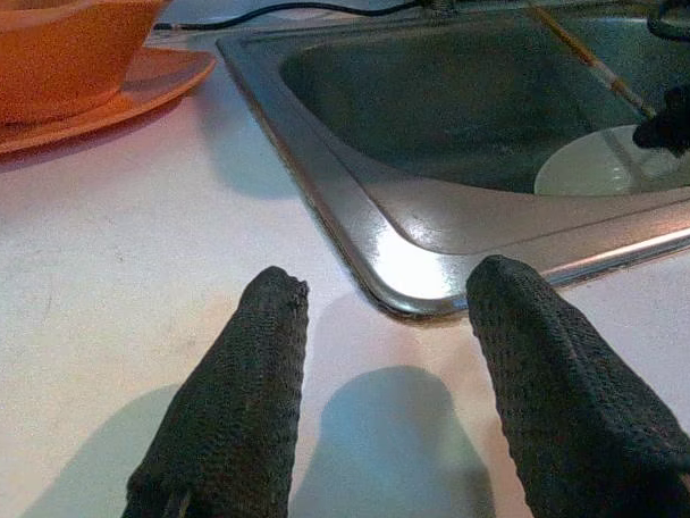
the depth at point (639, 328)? approx. 13.0 cm
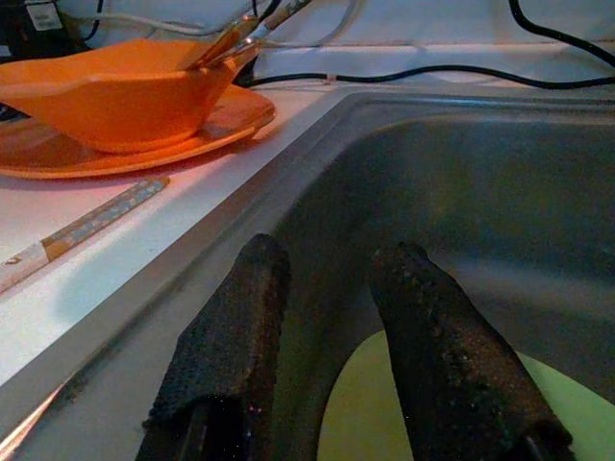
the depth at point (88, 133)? approx. 25.6 cm
